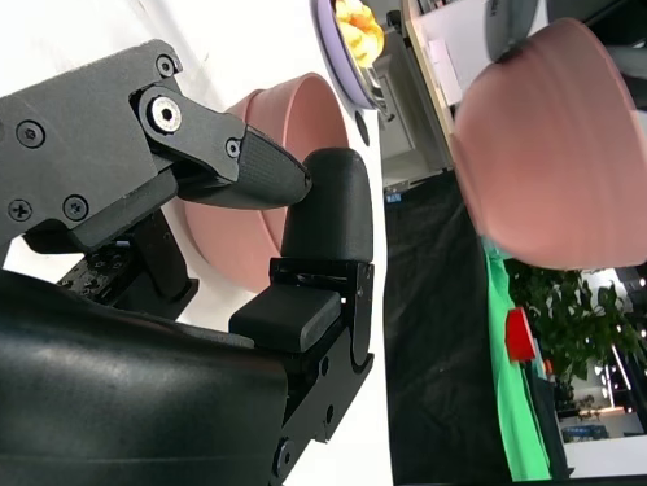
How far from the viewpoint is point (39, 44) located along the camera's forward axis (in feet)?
0.651

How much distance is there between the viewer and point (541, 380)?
1.235 meters

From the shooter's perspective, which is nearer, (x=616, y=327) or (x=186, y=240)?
(x=186, y=240)

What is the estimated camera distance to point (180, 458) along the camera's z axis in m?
0.066

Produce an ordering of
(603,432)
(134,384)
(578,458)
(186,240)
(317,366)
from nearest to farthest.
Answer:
(134,384)
(317,366)
(186,240)
(578,458)
(603,432)

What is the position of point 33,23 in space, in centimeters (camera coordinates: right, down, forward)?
(-11.6, -8.8, 19.7)

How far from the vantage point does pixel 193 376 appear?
0.067m

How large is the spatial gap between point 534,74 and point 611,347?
3637 millimetres

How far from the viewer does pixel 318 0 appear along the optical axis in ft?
2.150

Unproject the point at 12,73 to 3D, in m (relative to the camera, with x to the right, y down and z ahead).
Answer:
(-0.115, -0.063, 0.182)

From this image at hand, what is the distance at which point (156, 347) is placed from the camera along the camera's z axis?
64 millimetres

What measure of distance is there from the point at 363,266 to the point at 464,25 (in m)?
2.016

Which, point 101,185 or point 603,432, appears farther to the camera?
point 603,432

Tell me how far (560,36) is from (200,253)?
0.192m

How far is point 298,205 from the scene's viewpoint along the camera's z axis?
13.6cm

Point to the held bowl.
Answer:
(552, 147)

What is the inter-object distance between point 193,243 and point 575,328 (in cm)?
342.1

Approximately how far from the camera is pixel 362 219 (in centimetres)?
13.6
